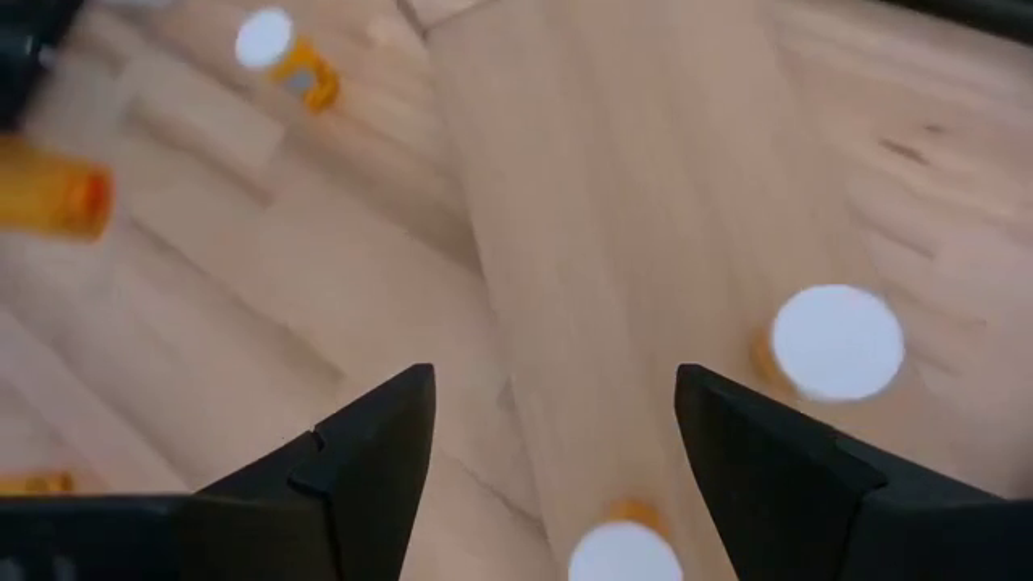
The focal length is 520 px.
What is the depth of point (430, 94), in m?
0.398
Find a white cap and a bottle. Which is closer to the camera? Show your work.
White cap: at (836, 336), depth ≈ 19.9 cm
Bottle: at (278, 54), depth ≈ 35.9 cm
Compare the depths: 19.9 < 35.9
Closer to the camera: white cap
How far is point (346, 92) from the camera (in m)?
0.419
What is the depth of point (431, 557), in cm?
33.5
